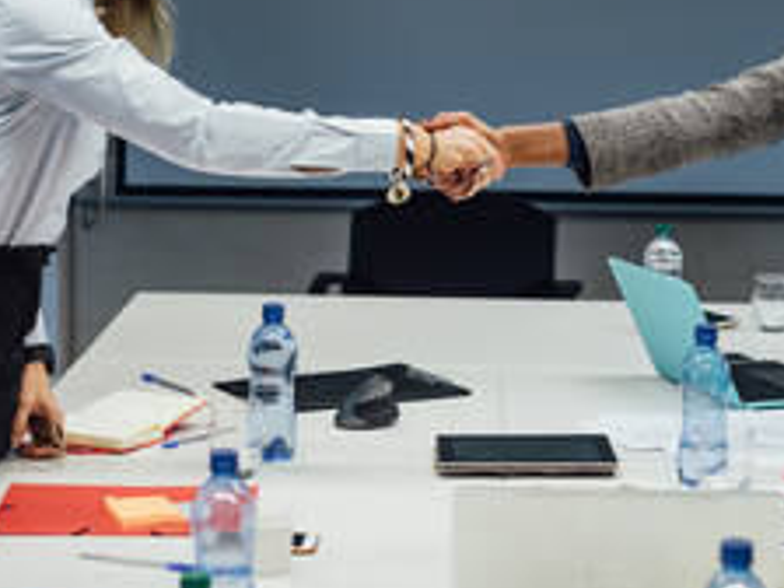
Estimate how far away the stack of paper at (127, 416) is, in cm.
279.3
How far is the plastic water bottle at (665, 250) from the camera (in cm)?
417.6
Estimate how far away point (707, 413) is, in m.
2.641
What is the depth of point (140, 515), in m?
2.330
